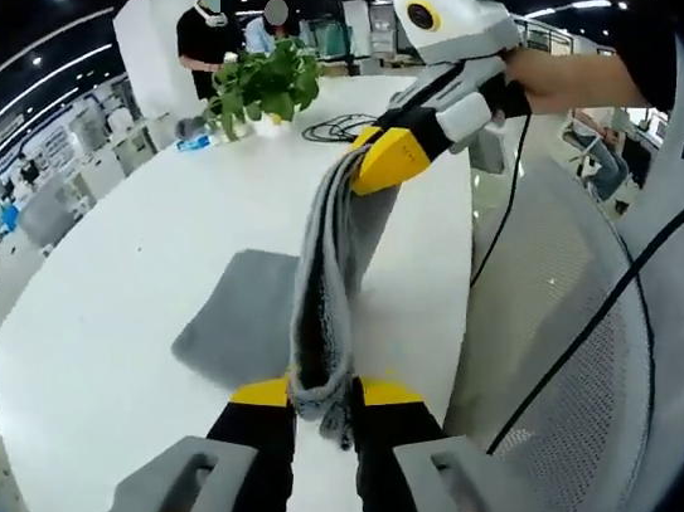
camera-to-spot at pixel column 324, row 395 distance: 9.2 cm
the spot at pixel column 324, row 395 → the spot at pixel column 376, row 126 length: 16.8 cm
distance camera to the spot at pixel column 338, row 464: 18.7 cm
which farther the spot at pixel column 232, row 269 or the spot at pixel column 376, row 126: the spot at pixel column 232, row 269
distance camera to the spot at pixel column 281, row 125: 72.7 cm
camera depth of the spot at pixel column 142, row 305: 33.4 cm
the spot at pixel column 189, row 417 z distance from camera: 21.8 cm
